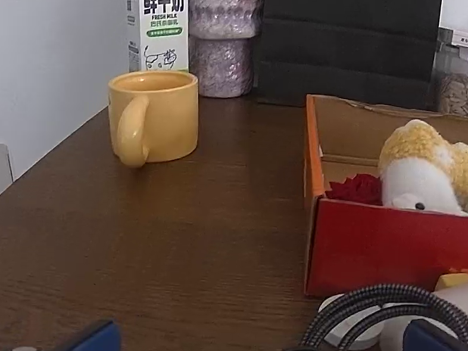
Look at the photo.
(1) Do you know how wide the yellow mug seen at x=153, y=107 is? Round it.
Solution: I'd say 9cm.
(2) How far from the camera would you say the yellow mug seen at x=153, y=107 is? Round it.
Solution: Maybe 41cm.
